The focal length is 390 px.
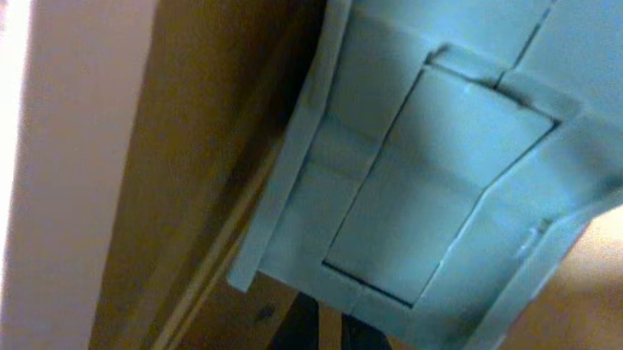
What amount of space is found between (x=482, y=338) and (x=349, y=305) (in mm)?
26

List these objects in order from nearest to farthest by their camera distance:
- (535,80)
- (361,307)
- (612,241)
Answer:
(535,80) → (361,307) → (612,241)

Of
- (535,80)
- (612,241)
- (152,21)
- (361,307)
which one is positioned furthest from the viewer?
(612,241)

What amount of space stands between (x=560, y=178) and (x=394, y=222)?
2.9 centimetres

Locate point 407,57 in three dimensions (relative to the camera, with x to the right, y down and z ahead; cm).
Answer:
(1.6, -1.9, 6.3)

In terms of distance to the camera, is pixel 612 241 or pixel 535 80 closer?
pixel 535 80

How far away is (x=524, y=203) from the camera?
68mm

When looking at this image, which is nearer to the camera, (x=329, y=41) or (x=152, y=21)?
(x=152, y=21)

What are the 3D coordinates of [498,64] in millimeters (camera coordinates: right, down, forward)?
(29, -17, 60)

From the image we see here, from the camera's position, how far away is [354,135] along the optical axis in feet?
0.231

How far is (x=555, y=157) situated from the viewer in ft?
0.208

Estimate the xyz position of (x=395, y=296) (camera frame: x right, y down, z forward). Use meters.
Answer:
(0.017, 0.024, 0.078)

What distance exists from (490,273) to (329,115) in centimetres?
4.3

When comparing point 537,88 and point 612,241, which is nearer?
point 537,88

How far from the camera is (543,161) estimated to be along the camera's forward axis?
0.064m

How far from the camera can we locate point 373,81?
66mm

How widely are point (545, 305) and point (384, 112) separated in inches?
4.11

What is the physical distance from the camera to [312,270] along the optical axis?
3.18 inches

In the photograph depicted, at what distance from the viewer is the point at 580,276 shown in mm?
124

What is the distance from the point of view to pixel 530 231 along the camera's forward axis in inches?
2.74

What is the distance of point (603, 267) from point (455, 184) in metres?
0.089

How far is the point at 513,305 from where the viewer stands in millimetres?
74
